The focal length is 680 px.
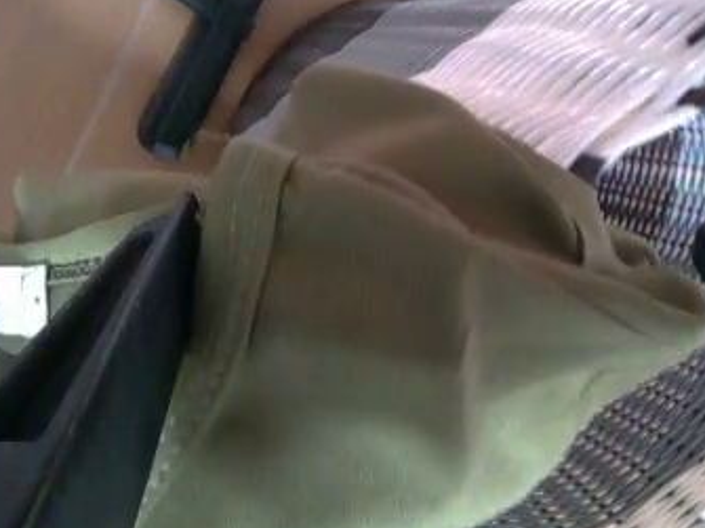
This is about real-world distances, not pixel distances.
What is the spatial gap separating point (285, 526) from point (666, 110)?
134 millimetres

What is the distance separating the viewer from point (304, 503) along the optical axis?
0.465 feet

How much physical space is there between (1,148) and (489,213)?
1.359ft

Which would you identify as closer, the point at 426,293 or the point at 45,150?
the point at 426,293

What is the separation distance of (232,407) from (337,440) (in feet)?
0.074

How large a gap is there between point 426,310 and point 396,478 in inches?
1.41

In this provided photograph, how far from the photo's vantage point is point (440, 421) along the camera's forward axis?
0.441 ft

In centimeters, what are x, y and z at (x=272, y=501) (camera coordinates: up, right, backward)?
(-4.9, -1.6, -14.3)

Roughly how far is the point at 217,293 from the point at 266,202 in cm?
2.2

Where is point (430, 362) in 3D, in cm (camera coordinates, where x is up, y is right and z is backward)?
(-1.9, 1.5, -13.3)

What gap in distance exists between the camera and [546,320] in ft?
0.440

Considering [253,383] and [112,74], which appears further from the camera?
[112,74]

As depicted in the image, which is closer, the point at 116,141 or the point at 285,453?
the point at 285,453

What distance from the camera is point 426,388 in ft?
0.439

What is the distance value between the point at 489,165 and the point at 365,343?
5.1 centimetres

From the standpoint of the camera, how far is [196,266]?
14.8 cm

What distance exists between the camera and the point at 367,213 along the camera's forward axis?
13.7cm

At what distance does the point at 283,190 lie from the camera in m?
0.138

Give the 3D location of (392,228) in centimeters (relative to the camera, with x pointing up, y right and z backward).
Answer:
(0.7, 0.8, -13.5)

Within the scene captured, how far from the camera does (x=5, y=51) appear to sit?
44.7cm

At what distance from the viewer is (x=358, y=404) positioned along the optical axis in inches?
5.42
